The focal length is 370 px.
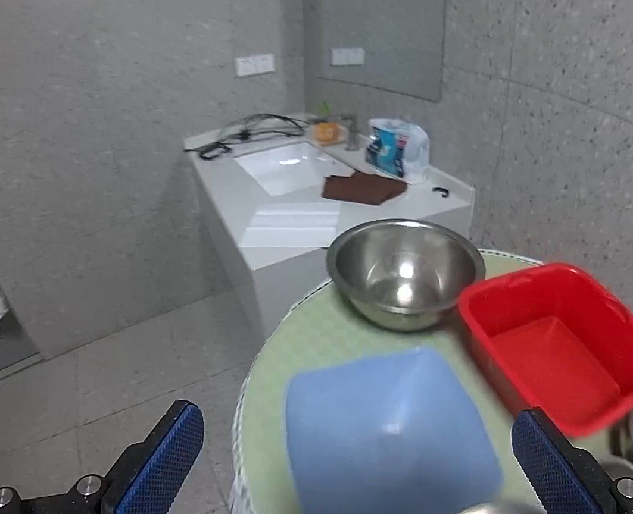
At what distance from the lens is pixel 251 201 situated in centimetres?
107.7

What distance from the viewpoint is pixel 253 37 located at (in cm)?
125.5

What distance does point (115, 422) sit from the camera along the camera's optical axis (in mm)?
1290

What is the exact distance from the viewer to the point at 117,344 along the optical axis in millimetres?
1639

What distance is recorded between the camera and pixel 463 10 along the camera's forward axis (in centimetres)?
64.8

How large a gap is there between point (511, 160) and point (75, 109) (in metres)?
1.420

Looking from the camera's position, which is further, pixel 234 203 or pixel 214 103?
pixel 214 103

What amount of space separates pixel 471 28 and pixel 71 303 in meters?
1.787

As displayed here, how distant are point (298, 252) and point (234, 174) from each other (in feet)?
1.845

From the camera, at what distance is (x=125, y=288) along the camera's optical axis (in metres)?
1.512

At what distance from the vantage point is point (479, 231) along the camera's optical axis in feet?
2.755

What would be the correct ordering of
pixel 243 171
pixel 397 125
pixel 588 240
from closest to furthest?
pixel 588 240 < pixel 397 125 < pixel 243 171

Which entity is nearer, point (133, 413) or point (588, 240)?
point (588, 240)

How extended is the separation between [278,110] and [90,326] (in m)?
1.306

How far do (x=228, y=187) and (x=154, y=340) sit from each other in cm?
94.5

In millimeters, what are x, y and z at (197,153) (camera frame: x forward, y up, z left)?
(1397, 425, 485)

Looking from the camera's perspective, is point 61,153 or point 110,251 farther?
point 110,251

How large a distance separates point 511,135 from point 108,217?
1.434 m

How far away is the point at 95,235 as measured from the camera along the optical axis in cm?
134.2

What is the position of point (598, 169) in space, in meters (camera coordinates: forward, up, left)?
(0.498, 0.172, -0.489)

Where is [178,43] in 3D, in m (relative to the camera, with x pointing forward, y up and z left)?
(1.144, 0.809, 0.533)

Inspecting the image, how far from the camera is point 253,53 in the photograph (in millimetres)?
1289

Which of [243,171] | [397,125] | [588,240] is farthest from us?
[243,171]
